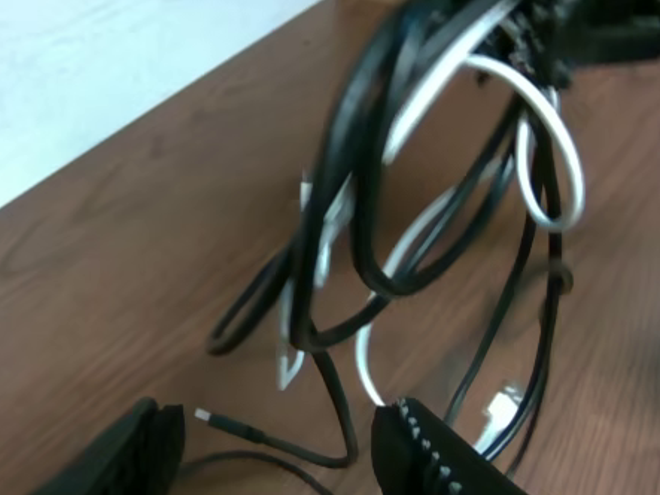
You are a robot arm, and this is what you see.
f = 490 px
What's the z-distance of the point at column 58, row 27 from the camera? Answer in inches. 21.1
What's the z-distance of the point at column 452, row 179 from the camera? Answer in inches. 22.7
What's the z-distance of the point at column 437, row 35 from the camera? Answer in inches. 3.2
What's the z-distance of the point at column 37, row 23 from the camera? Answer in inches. 20.3
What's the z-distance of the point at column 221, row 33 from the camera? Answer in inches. 29.7
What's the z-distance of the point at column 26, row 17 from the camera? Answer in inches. 19.8
